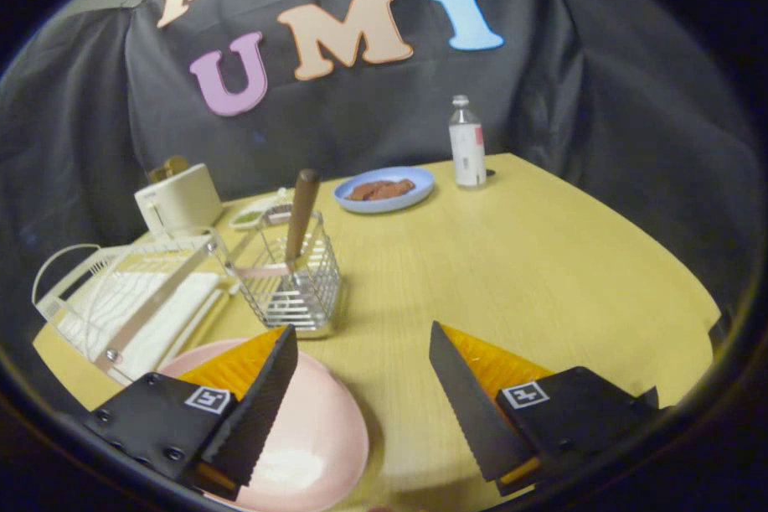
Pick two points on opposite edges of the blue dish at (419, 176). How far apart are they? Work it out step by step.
Real size ≈ 19.4 cm
Opposite edges: (335, 198), (434, 182)
Apparent size = √((434 - 335)² + (198 - 182)²) = 100 px
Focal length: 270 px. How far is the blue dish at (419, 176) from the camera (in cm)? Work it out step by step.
Distance from the camera = focal length × real size / apparent size = 270 × 19.4 / 100 = 52.4 cm
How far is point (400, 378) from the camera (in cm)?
17.0
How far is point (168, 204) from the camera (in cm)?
46.3
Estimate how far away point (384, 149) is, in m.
0.785
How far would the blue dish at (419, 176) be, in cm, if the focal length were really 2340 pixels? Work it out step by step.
Distance from the camera = focal length × real size / apparent size = 2340 × 19.4 / 100 = 454.0 cm
